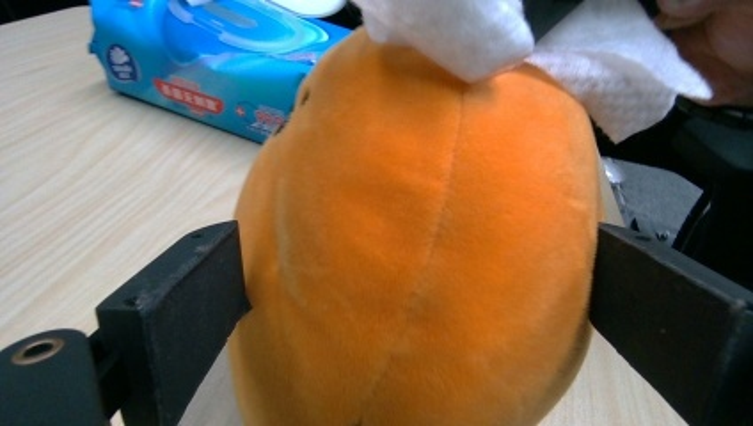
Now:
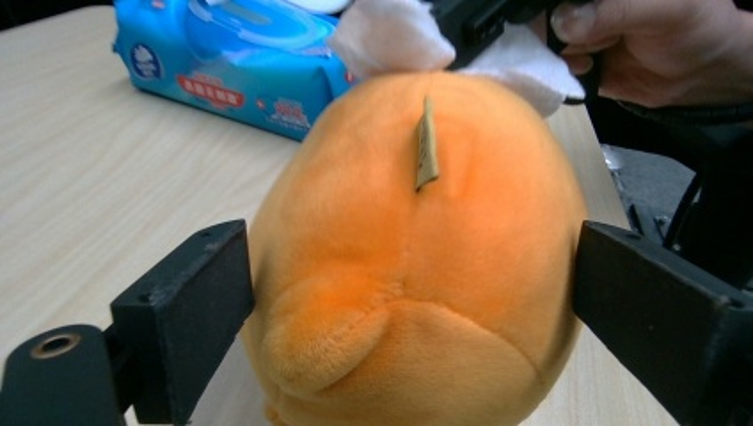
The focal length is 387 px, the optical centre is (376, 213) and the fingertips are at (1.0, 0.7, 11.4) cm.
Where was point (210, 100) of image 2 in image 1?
[188, 105]
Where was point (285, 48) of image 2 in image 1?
[267, 53]
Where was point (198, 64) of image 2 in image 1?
[175, 68]
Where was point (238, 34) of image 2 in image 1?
[219, 37]
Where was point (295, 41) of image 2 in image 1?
[280, 46]
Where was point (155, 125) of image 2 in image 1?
[130, 129]
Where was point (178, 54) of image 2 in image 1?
[154, 56]
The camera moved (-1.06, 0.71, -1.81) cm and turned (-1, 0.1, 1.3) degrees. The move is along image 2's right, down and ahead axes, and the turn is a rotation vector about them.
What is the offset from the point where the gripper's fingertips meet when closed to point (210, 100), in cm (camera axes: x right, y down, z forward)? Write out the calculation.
In image 1: (188, 105)
Lens distortion: small
Without the rotation = (188, 105) rotated by (1, -0.1, -1.3) degrees = (184, 102)
Disparity in x = 184 - 210 = -26 px
Pixels from centre = 184 - 376 = -192 px
Depth = (focal length * move right - pixels from centre * move ahead) / disparity = (387 * (-1.06) - (-192) * (-1.81)) / (-26) = (-410.22 - 347.52) / (-26) = -757.74 / (-26) = 29.1 cm
Right of the camera = (x - centre x) * depth / focal length = (210 - 376) * 29.1 / 387 = -12.5 cm
Down from the camera = (y - centre y) * depth / focal length = (100 - 213) * 29.1 / 387 = -8.5 cm
Offset = (right, down, depth) - fingertips = (-12.5, -8.5, 29.1) - (1.0, 0.7, 11.4) = (-13.5, -9.2, 17.7) cm
Would the fingertips close on that exact spot? no
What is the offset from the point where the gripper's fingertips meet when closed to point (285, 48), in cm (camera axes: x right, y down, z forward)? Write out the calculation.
In image 1: (267, 53)
Lens distortion: small
Without the rotation = (267, 53) rotated by (1, -0.1, -1.3) degrees = (262, 48)
Disparity in x = 262 - 285 = -23 px
Pixels from centre = 262 - 376 = -114 px
Depth = (focal length * move right - pixels from centre * move ahead) / disparity = (387 * (-1.06) - (-114) * (-1.81)) / (-23) = (-410.22 - 206.34) / (-23) = -616.56 / (-23) = 26.8 cm
Right of the camera = (x - centre x) * depth / focal length = (285 - 376) * 26.8 / 387 = -6.3 cm
Down from the camera = (y - centre y) * depth / focal length = (48 - 213) * 26.8 / 387 = -11.4 cm
Offset = (right, down, depth) - fingertips = (-6.3, -11.4, 26.8) - (1.0, 0.7, 11.4) = (-7.3, -12.1, 15.4) cm
Would the fingertips close on that exact spot? no
